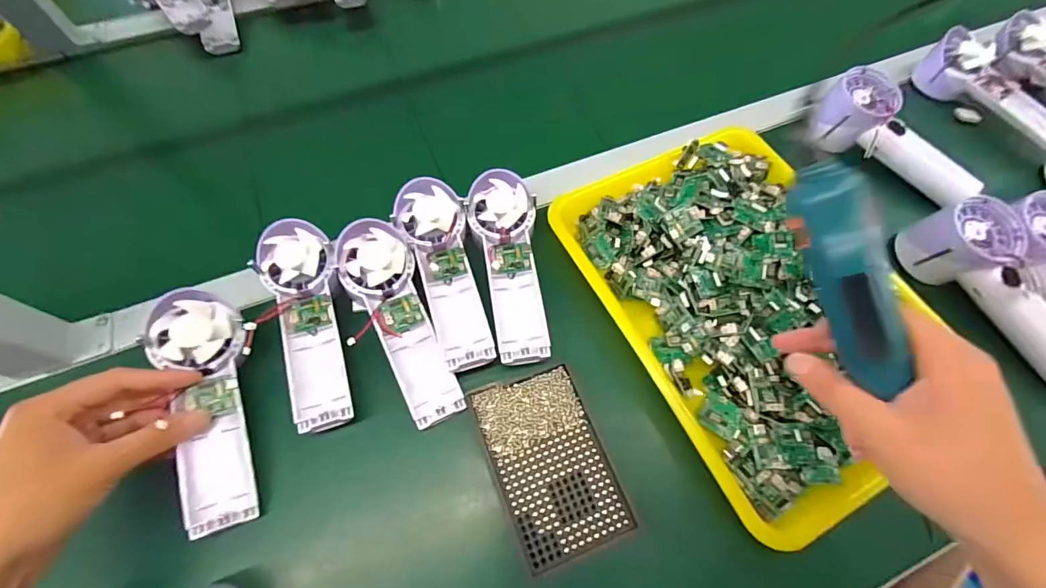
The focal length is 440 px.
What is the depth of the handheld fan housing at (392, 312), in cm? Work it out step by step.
Edges: (353, 221), (451, 415)
Physical span ≈ 18.2 cm
Span in the image = √((451 − 353)² + (415 − 221)²) = 217 px
Distance = focal length × physical span / span in the image = 440 × 18.2 / 217 = 36.9 cm
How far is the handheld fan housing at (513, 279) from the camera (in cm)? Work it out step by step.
Edges: (496, 169), (518, 365)
Physical span ≈ 17.4 cm
Span in the image = √((518 − 496)² + (365 − 169)²) = 197 px
Distance = focal length × physical span / span in the image = 440 × 17.4 / 197 = 38.9 cm
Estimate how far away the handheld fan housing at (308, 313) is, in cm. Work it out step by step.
Edges: (287, 218), (315, 433)
Physical span ≈ 17.9 cm
Span in the image = √((315 − 287)² + (433 − 218)²) = 217 px
Distance = focal length × physical span / span in the image = 440 × 17.9 / 217 = 36.3 cm
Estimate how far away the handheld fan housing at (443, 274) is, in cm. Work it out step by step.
Edges: (414, 178), (485, 364)
Physical span ≈ 17.3 cm
Span in the image = √((485 − 414)² + (364 − 178)²) = 199 px
Distance = focal length × physical span / span in the image = 440 × 17.3 / 199 = 38.3 cm
